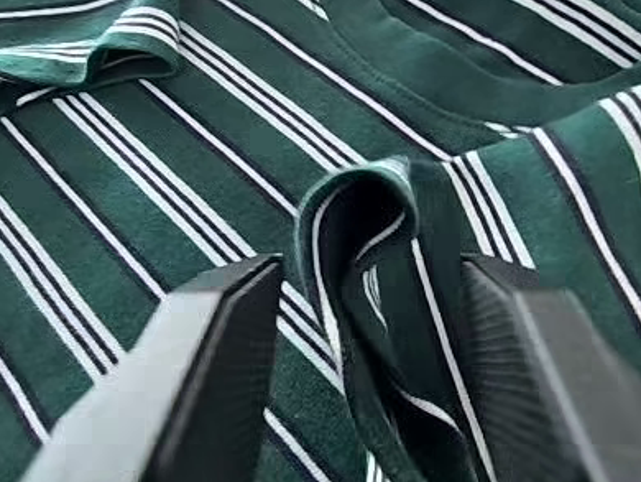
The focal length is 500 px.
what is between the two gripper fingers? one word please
fabric
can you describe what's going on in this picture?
a dark green garment with white and black stripes fills the view, with a few parts of it folded over. two blurry gripper fingers reach in from the bottom, one on each side of a raised fold in the fabric.
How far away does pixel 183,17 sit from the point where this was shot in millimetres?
approximately 191 millimeters
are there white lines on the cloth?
yes, it has white lines running across it.
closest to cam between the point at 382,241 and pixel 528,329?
pixel 528,329
